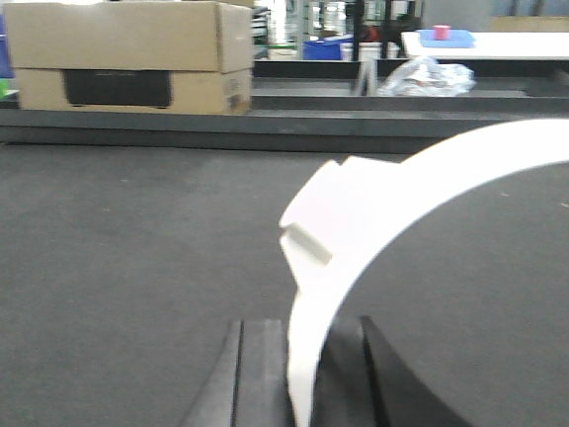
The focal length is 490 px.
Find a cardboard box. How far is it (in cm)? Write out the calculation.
Pixel: (115, 56)
Endpoints: (11, 57), (251, 57)
Size in pixels = 251 - 11 = 240 px
Physical size ≈ 50.3 cm
Depth = focal length · physical size / size in pixels = 490 · 50.3 / 240 = 102.7 cm
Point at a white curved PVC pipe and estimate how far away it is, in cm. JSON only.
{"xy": [354, 207], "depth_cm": 10.1}
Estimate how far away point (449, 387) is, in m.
0.48
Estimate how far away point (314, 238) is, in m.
0.11
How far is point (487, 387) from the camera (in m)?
0.48
